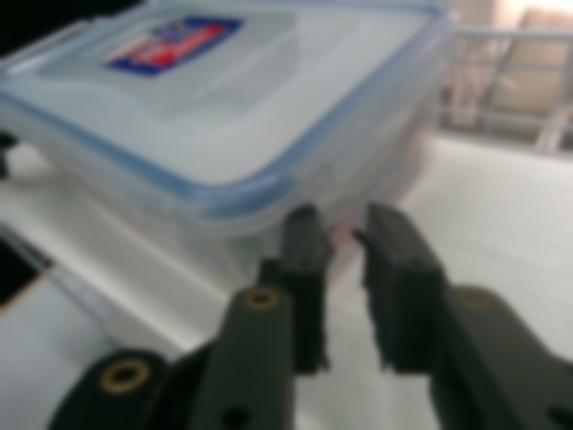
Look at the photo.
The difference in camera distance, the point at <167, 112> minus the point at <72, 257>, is -0.037 meters.
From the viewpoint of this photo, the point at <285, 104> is 0.139 meters away.
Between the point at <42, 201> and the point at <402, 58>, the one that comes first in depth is the point at <402, 58>.
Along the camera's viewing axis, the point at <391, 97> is 0.137 meters out.
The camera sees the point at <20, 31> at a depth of 0.961 meters.
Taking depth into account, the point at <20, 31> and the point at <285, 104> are 1.110 meters apart.
